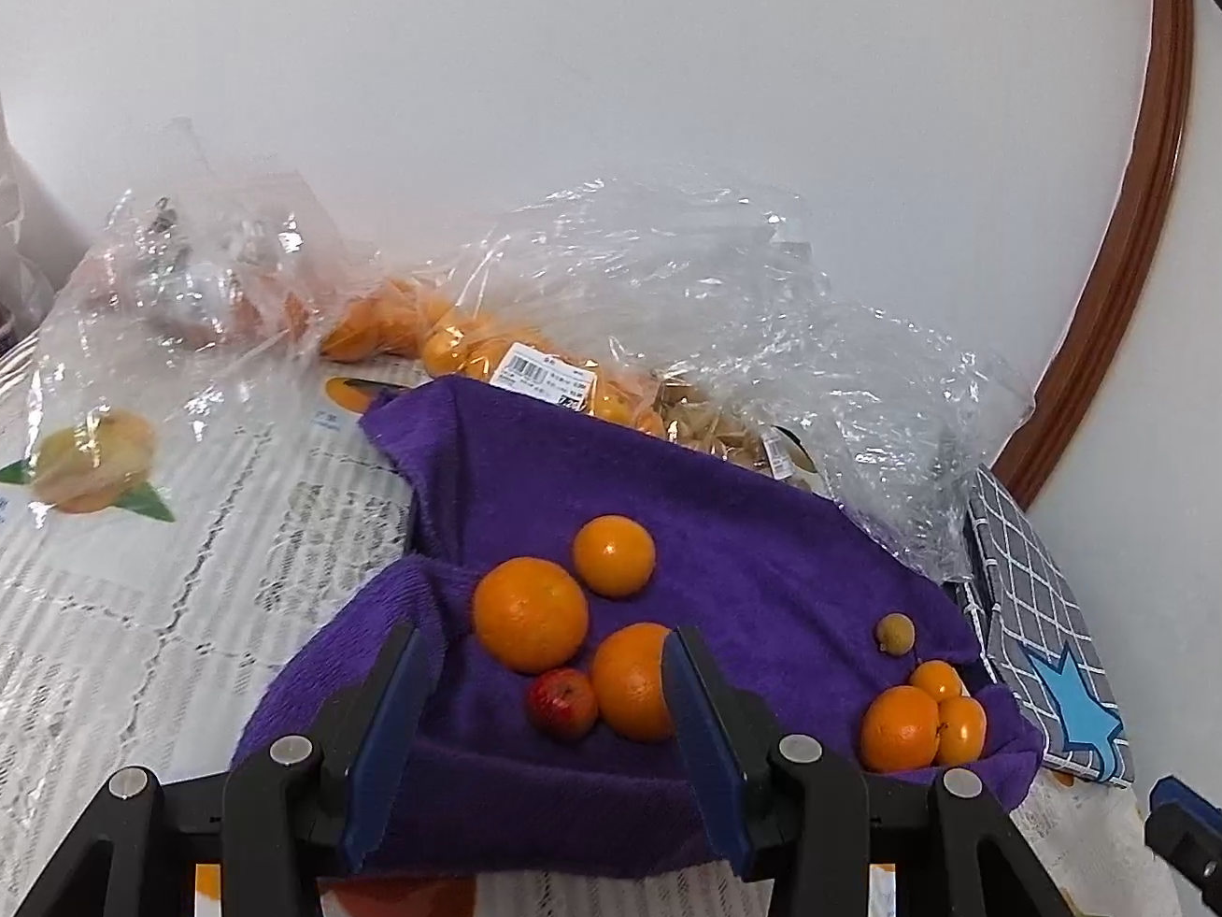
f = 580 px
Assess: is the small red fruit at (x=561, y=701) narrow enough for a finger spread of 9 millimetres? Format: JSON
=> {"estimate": false}
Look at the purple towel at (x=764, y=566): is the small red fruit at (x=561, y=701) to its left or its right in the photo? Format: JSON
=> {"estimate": "left"}
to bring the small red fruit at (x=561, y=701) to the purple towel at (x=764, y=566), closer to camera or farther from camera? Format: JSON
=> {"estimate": "farther"}
